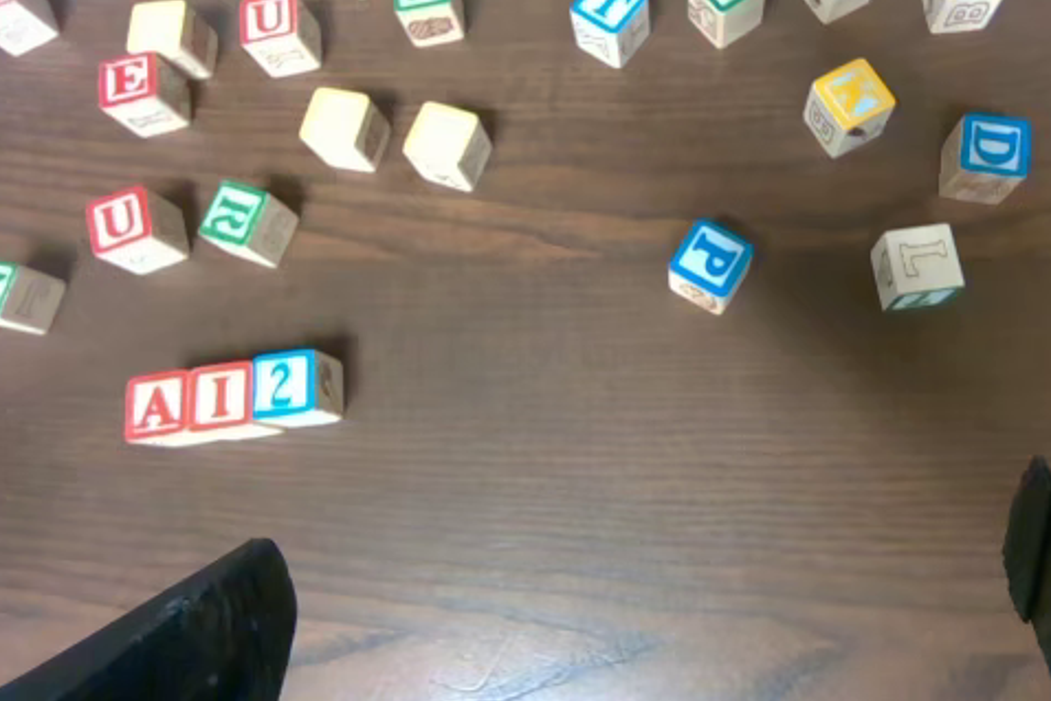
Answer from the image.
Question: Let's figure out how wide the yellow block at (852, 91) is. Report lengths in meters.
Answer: 0.029

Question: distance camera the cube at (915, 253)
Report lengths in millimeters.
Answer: 319

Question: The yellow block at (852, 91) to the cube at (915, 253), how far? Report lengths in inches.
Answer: 3.4

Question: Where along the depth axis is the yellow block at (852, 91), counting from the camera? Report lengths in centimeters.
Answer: 34.2

